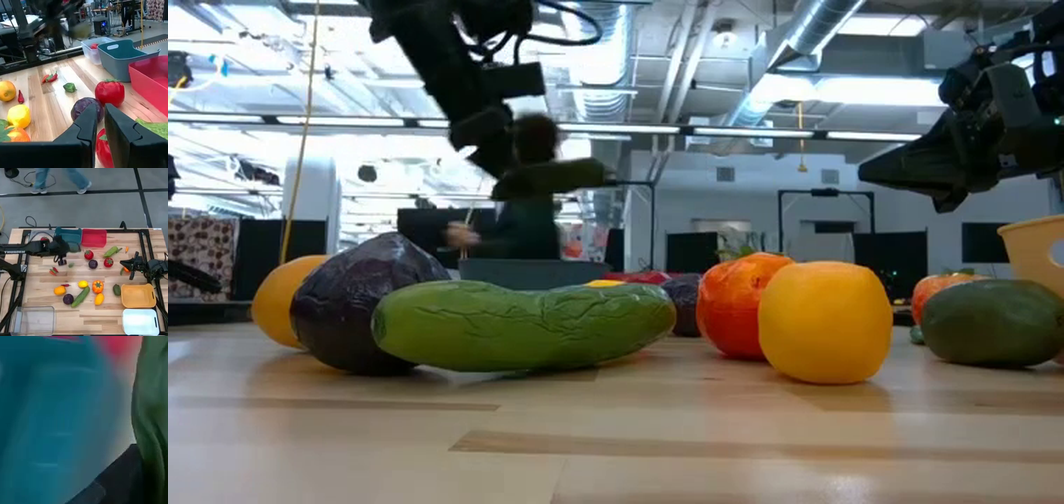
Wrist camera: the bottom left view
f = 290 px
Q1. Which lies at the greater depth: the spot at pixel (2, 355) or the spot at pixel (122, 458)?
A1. the spot at pixel (2, 355)

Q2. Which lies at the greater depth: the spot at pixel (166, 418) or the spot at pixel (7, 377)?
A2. the spot at pixel (7, 377)

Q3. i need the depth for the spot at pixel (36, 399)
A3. 33.1 centimeters

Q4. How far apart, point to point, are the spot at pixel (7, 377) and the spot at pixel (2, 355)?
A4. 2.3 centimeters

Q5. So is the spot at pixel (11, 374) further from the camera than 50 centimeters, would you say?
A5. no

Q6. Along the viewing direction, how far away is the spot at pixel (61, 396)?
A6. 32.3 centimeters

